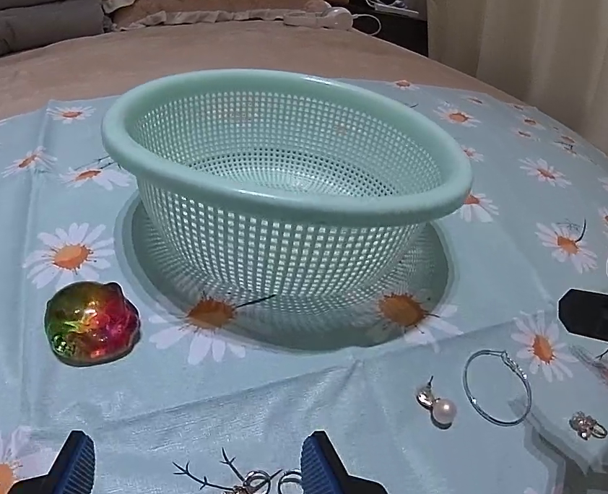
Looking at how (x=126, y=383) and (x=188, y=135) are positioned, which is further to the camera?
(x=188, y=135)

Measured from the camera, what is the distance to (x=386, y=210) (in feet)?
0.571

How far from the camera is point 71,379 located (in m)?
0.174

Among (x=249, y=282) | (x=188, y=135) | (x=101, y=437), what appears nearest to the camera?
(x=101, y=437)

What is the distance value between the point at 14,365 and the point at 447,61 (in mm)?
1757

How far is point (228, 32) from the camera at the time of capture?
97.7 centimetres

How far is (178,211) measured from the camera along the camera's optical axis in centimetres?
19.5

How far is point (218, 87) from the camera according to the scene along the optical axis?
0.311 m

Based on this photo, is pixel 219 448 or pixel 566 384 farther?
pixel 566 384

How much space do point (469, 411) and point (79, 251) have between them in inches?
9.27

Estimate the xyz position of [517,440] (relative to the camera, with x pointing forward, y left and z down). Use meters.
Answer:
(0.185, -0.110, 0.086)

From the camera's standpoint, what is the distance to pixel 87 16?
40.36 inches

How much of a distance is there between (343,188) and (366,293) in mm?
116

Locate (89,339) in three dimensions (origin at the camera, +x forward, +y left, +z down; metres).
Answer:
(0.179, 0.095, 0.040)

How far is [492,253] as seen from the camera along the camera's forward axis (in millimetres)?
303

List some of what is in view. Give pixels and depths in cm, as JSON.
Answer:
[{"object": "iridescent brooch", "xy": [90, 325], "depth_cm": 18.0}]

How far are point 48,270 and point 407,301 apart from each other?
20.9 cm

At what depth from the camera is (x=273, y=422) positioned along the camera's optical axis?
17.5cm
